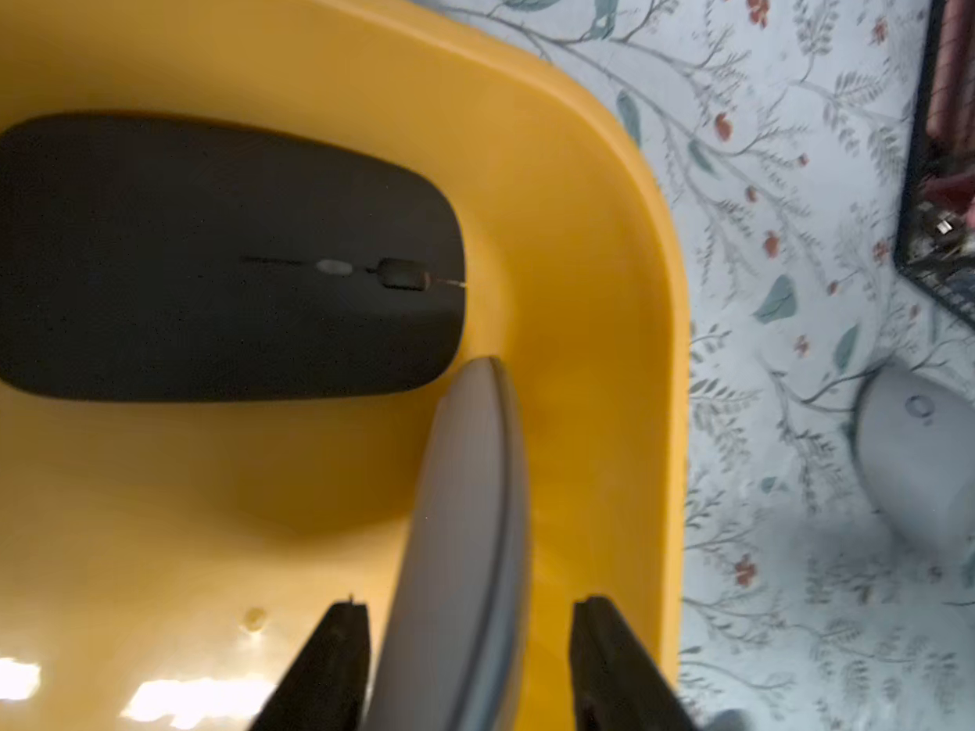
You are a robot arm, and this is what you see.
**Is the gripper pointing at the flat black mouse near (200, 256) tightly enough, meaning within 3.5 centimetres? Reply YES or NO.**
NO

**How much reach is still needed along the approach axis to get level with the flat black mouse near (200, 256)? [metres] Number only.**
0.042

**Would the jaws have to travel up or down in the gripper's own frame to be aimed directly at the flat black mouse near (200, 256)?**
up

